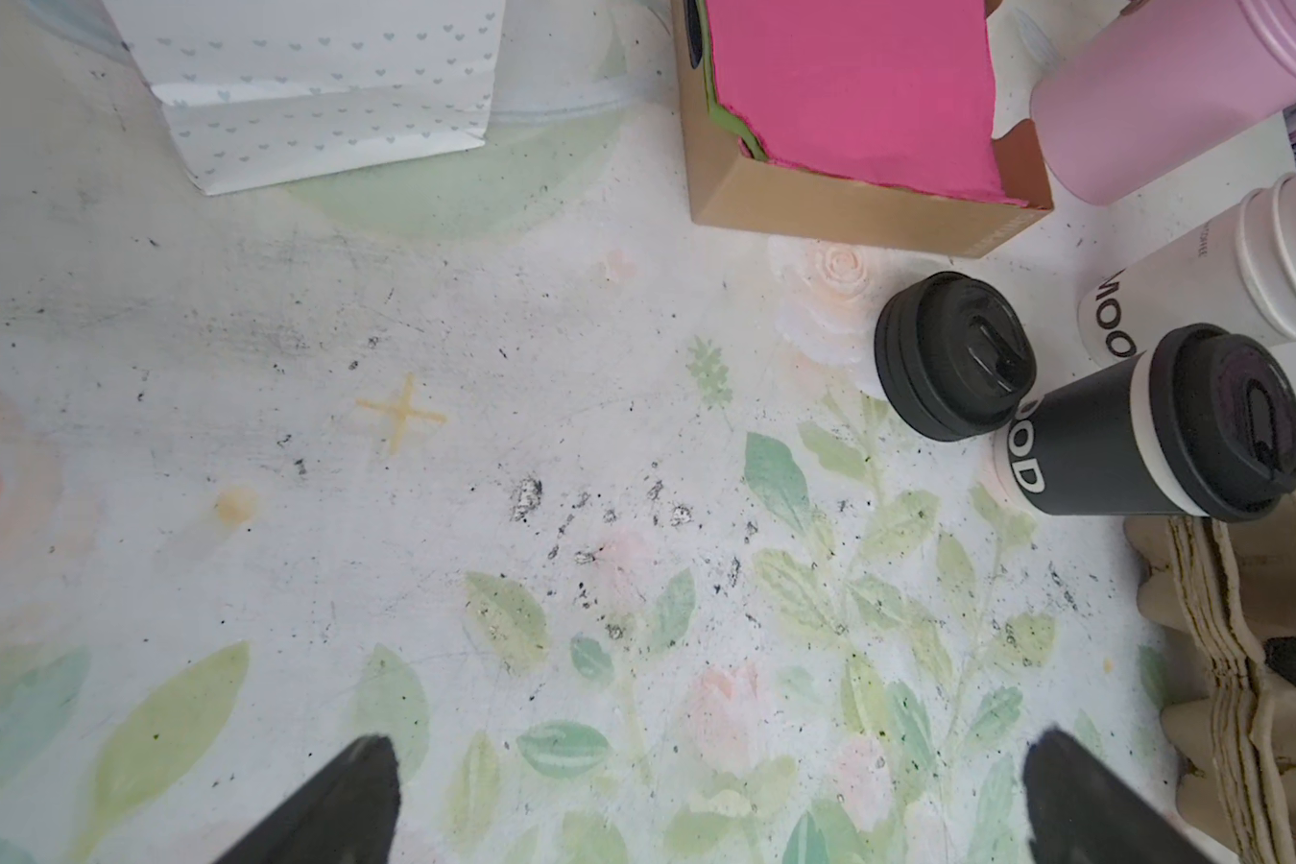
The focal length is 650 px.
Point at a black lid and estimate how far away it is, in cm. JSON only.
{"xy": [952, 353], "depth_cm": 34.3}
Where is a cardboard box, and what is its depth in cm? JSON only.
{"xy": [741, 194], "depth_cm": 31.6}
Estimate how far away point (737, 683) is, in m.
0.292
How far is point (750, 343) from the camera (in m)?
0.335
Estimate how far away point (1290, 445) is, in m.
0.302
